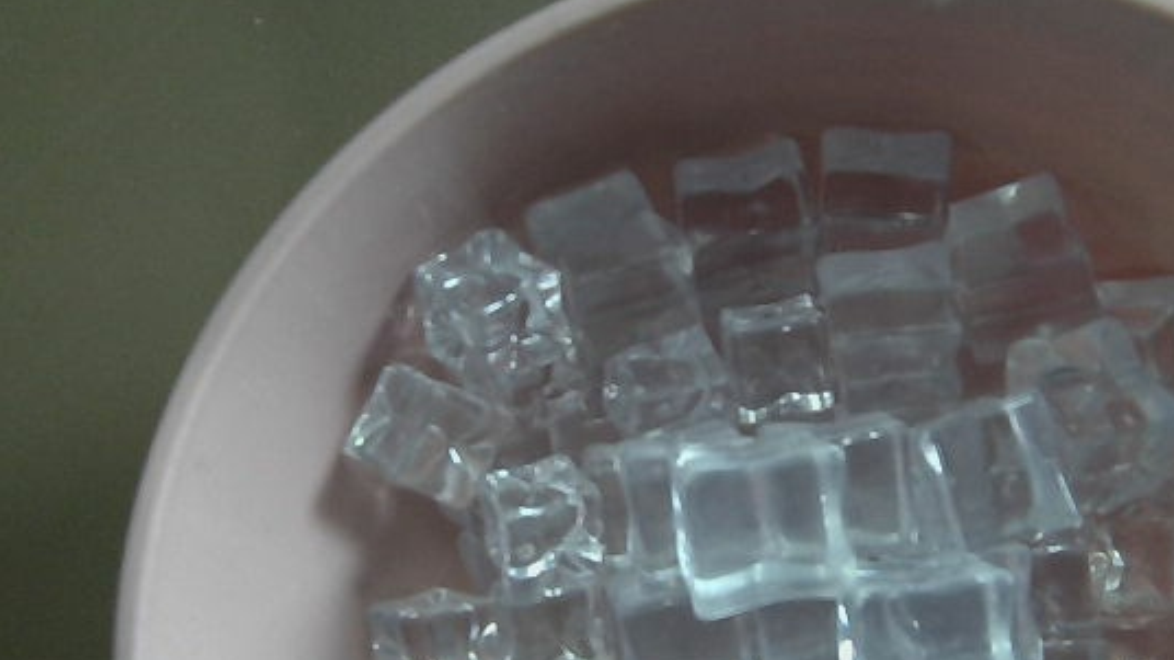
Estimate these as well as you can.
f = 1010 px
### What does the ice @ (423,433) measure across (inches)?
0.9in

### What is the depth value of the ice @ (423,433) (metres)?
0.173m

